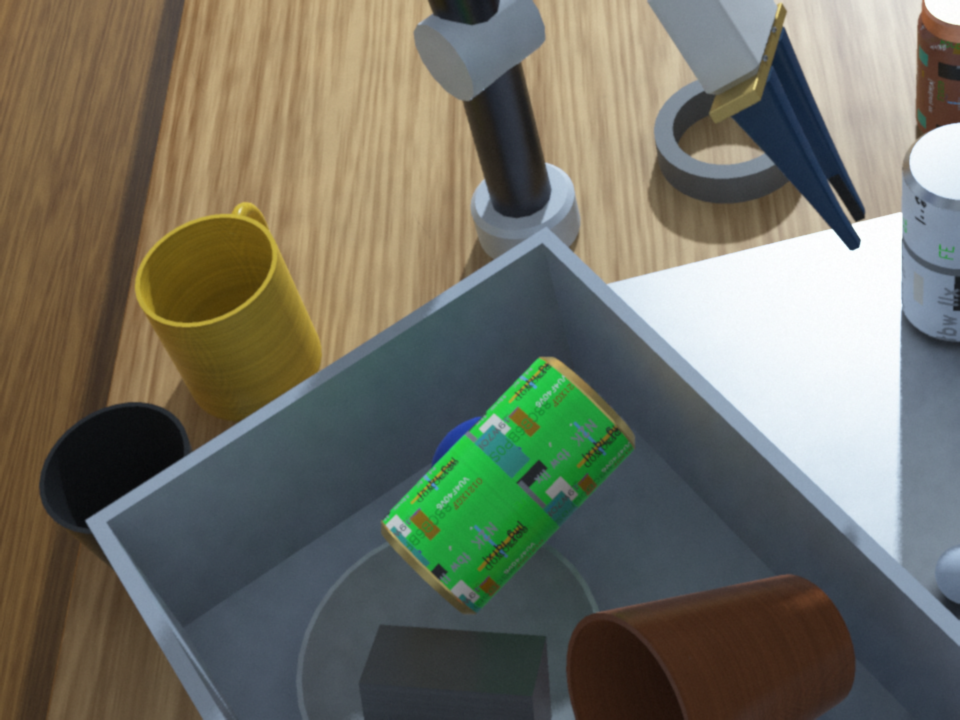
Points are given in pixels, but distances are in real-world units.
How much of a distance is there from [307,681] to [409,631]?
0.082 metres

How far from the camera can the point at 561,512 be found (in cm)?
76.2

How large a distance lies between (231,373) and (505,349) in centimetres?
17.5

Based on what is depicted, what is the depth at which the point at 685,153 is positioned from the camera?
1.038 meters

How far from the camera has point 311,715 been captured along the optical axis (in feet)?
2.684

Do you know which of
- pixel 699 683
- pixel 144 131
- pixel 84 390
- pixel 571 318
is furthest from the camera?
pixel 144 131

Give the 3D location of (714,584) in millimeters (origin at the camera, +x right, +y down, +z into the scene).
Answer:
(129, 123, 859)

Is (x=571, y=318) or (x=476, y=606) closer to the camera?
(x=476, y=606)

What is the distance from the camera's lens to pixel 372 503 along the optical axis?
93.9 cm

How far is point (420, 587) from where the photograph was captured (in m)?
0.878

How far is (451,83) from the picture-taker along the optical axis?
3.038ft

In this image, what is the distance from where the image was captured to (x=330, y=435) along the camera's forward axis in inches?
34.65

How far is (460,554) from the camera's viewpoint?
74.5cm

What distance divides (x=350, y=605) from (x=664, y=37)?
0.511m

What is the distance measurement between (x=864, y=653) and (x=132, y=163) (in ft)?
2.946

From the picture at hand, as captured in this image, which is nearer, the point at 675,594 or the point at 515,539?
the point at 515,539

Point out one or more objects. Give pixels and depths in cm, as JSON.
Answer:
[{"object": "mug", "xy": [241, 340], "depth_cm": 94.7}, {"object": "cup", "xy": [714, 656], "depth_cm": 65.0}]

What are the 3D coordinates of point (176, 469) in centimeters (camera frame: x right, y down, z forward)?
(-16.2, 5.8, 83.4)
